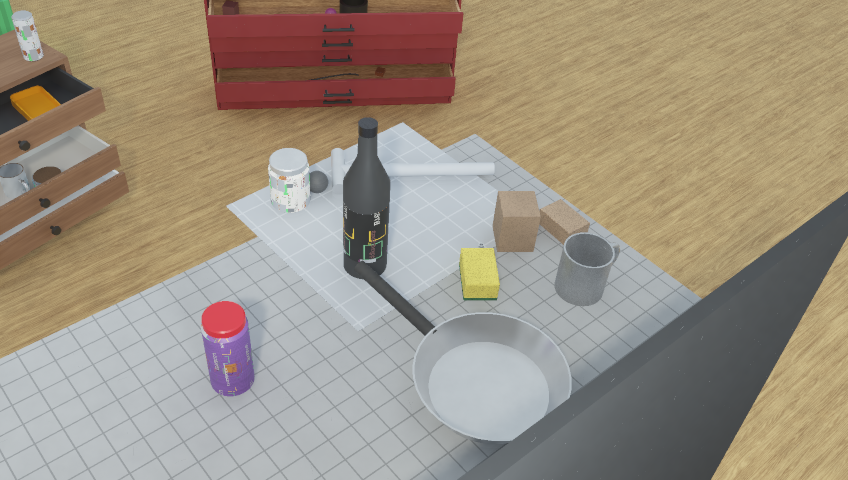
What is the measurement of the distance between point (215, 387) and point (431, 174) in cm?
62.1

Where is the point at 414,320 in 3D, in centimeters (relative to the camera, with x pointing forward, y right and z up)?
(133.6, -1.5, -12.7)

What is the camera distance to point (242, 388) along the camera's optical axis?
1.255 meters

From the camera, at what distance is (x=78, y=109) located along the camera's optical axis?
231.8 centimetres

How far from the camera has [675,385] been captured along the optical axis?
1050mm

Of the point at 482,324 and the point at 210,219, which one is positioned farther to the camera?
the point at 210,219

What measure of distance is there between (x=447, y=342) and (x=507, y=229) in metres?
0.254

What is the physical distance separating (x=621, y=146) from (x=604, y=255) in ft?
5.757

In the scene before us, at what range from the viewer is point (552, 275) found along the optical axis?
1492 millimetres

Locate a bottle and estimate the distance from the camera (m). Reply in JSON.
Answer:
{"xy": [366, 205], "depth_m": 1.339}

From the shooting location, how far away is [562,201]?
5.202ft

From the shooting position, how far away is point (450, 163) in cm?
166.1

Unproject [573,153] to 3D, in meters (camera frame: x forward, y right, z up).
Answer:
(3.060, 0.540, 0.312)

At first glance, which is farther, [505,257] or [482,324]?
[505,257]

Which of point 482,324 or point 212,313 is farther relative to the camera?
point 482,324

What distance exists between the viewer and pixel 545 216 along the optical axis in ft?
5.125

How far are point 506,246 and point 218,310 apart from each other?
1.808ft

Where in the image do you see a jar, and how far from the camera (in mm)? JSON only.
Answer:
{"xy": [227, 348], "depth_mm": 1182}

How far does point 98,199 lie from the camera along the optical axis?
8.200ft
